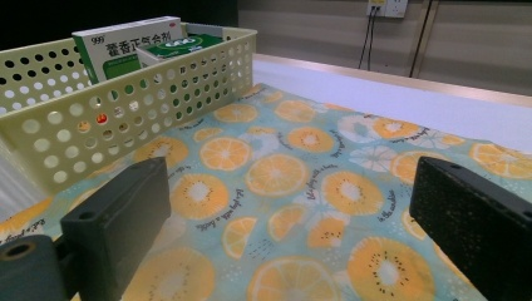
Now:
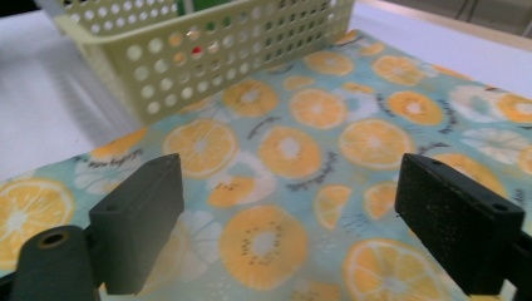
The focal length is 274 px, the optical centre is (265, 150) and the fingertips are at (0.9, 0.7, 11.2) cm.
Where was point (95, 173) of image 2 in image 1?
out of view
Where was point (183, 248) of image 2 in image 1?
out of view
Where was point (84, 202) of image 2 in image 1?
out of view
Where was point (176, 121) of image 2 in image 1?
[85, 185]
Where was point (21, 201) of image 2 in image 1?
out of view
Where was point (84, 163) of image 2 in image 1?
out of view
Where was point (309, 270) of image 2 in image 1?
[216, 300]
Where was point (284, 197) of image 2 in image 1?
[193, 238]
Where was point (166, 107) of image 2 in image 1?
[75, 174]
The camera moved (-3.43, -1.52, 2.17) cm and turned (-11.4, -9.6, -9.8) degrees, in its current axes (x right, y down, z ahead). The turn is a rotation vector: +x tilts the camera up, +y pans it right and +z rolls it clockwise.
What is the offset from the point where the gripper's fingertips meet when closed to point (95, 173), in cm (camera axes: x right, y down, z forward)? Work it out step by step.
Match in image 1: out of view, so can't triangulate
Estimated depth ≈ 17.4 cm
Right of the camera = (x - centre x) * depth / focal length = (95 - 265) * 17.4 / 274 = -10.8 cm
Down from the camera = (y - centre y) * depth / focal length = (173 - 150) * 17.4 / 274 = 1.5 cm
From the fingertips = (right, down, depth) - fingertips = (-10.8, 1.5, 17.4) - (0.9, 0.7, 11.2) = (-11.7, 0.8, 6.2) cm
Between the fingers? no
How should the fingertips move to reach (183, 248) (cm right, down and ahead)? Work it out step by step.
Match in image 1: out of view, so can't triangulate
Estimated depth ≈ 14.8 cm
Right of the camera = (x - centre x) * depth / focal length = (183 - 265) * 14.8 / 274 = -4.4 cm
Down from the camera = (y - centre y) * depth / focal length = (248 - 150) * 14.8 / 274 = 5.3 cm
From the fingertips = (right, down, depth) - fingertips = (-4.4, 5.3, 14.8) - (0.9, 0.7, 11.2) = (-5.3, 4.6, 3.6) cm
Between the fingers? no
